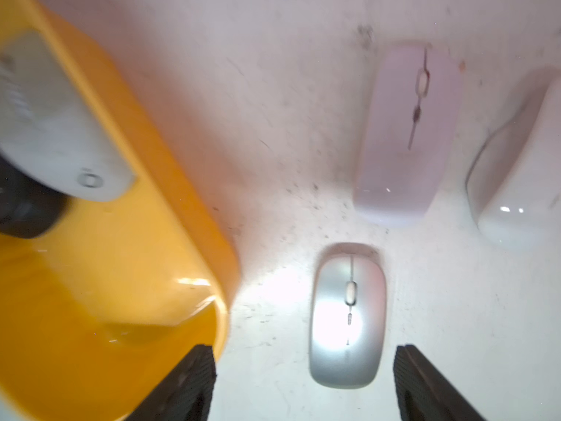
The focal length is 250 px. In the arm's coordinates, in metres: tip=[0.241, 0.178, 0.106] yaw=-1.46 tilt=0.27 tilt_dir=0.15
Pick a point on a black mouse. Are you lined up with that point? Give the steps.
Black mouse: at (32, 201)
Where the gripper would land: (312, 256)
Error right in the picture: about -0.195 m
Error up in the picture: about 0.044 m
Picture right, in the arm's axes = (cos(yaw), sin(yaw)) = (cos(-1.46), sin(-1.46)) = (0.111, -0.994)
Picture up, in the arm's axes = (-sin(yaw), cos(yaw)) = (0.994, 0.111)
Move = error right * picture right + error up * picture up = -0.195 * (0.111, -0.994) + 0.044 * (0.994, 0.111) = (0.022, 0.199) m
Goal = tip + move = (0.241, 0.178) + (0.022, 0.199) = (0.263, 0.377) m
Length of the move = sqrt(0.022^2 + 0.199^2) = 0.200 m
Lined up (within 0.02 m)? 0.200 >= 0.02, so no
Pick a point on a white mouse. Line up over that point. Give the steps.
White mouse: at (412, 103)
Where the gripper would land: (312, 256)
Error right in the picture: about 0.068 m
Error up in the picture: about 0.108 m
Picture right, in the arm's axes = (cos(yaw), sin(yaw)) = (cos(-1.46), sin(-1.46)) = (0.111, -0.994)
Picture up, in the arm's axes = (-sin(yaw), cos(yaw)) = (0.994, 0.111)
Move = error right * picture right + error up * picture up = 0.068 * (0.111, -0.994) + 0.108 * (0.994, 0.111) = (0.115, -0.056) m
Goal = tip + move = (0.241, 0.178) + (0.115, -0.056) = (0.356, 0.122) m
Length of the move = sqrt(0.115^2 + (-0.056)^2) = 0.128 m
Lined up before the move (within 0.02 m)? 0.128 >= 0.02, so no
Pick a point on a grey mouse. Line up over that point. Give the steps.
Grey mouse: at (348, 312)
Where the gripper would land: (312, 256)
Error right in the picture: about 0.030 m
Error up in the picture: about -0.039 m
Picture right, in the arm's axes = (cos(yaw), sin(yaw)) = (cos(-1.46), sin(-1.46)) = (0.111, -0.994)
Picture up, in the arm's axes = (-sin(yaw), cos(yaw)) = (0.994, 0.111)
Move = error right * picture right + error up * picture up = 0.030 * (0.111, -0.994) + (-0.039) * (0.994, 0.111) = (-0.035, -0.034) m
Goal = tip + move = (0.241, 0.178) + (-0.035, -0.034) = (0.206, 0.144) m
Length of the move = sqrt((-0.035)^2 + (-0.034)^2) = 0.049 m
Lined up before the move (within 0.02 m)? 0.049 >= 0.02, so no
